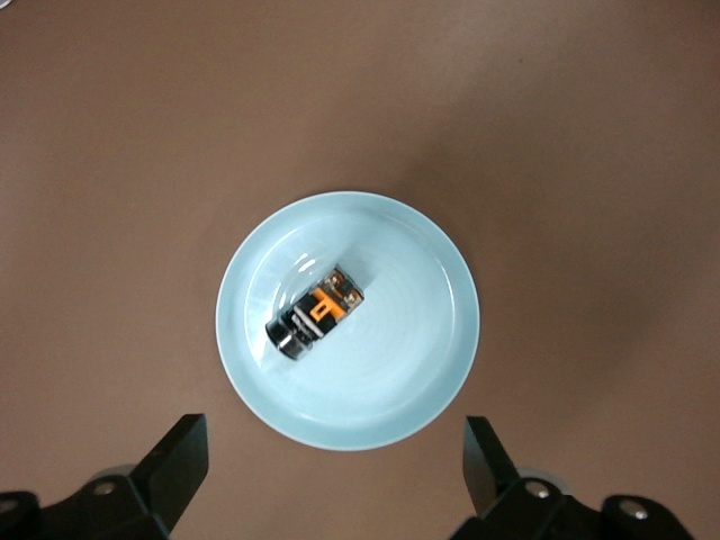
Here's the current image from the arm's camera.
<question>I need the width of the blue plate seen at column 371, row 383. Answer in millimeters.</question>
<answer>186</answer>
